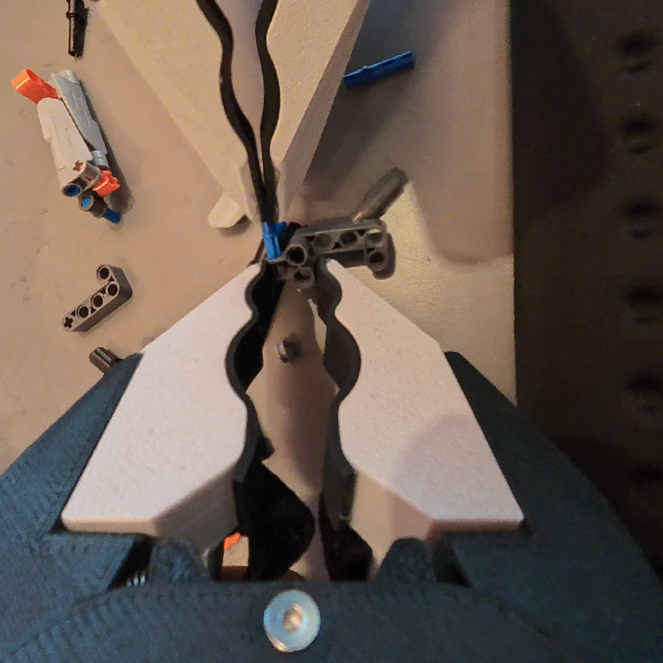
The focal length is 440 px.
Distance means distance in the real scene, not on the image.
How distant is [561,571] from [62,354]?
18.9 centimetres

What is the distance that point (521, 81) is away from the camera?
0.435 feet

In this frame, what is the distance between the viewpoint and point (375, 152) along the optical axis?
154 mm

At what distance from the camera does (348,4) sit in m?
0.092

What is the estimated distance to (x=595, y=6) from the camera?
12.0 centimetres

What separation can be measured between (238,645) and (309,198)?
0.451 ft

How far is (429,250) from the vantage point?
0.149 m

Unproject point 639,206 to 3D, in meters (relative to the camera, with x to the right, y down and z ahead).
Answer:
(0.076, -0.032, 0.117)

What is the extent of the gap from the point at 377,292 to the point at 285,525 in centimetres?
8.6

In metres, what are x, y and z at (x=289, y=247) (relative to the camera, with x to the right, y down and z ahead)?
(-0.014, -0.027, 0.137)

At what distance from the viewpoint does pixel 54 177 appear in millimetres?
186

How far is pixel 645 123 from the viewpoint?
0.117 m

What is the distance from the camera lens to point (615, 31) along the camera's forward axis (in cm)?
11.9

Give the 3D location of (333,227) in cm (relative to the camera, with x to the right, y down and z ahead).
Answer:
(0.0, -3.4, 14.2)

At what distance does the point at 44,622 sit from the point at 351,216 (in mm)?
134

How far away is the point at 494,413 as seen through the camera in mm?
84
